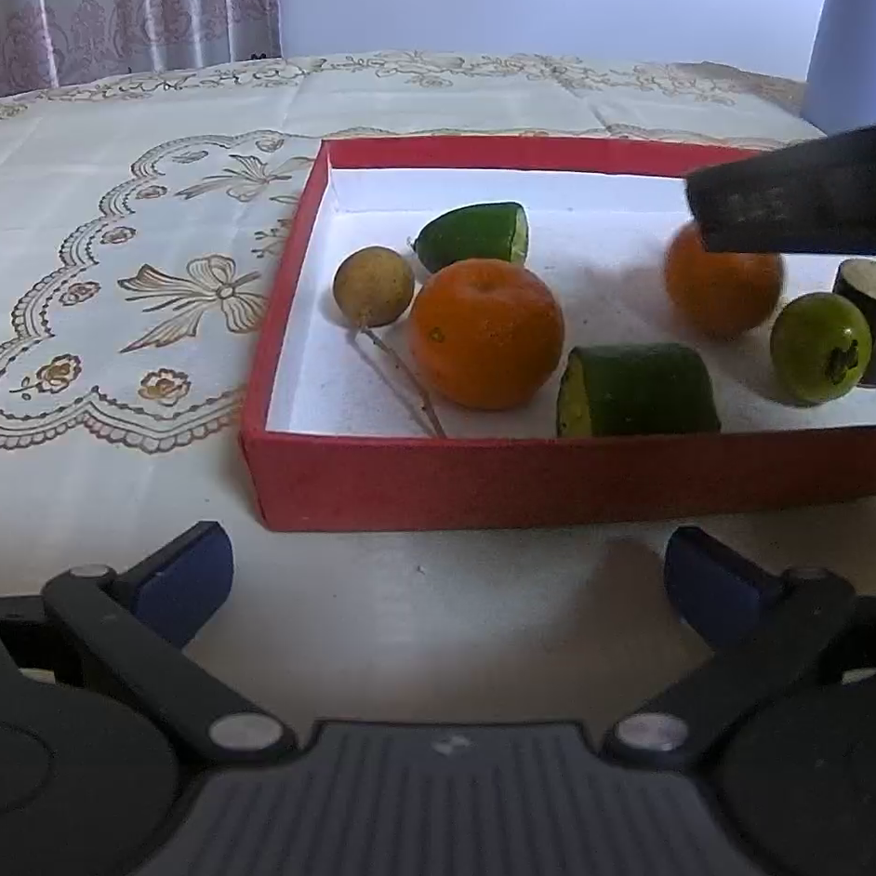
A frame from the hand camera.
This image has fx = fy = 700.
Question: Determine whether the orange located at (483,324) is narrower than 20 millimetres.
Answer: no

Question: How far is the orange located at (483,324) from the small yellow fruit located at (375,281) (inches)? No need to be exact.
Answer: 2 inches

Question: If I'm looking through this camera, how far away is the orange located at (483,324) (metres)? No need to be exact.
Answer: 0.18 metres

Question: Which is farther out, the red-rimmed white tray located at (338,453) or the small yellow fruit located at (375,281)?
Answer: the small yellow fruit

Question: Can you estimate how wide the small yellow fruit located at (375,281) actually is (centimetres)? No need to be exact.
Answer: 3 centimetres

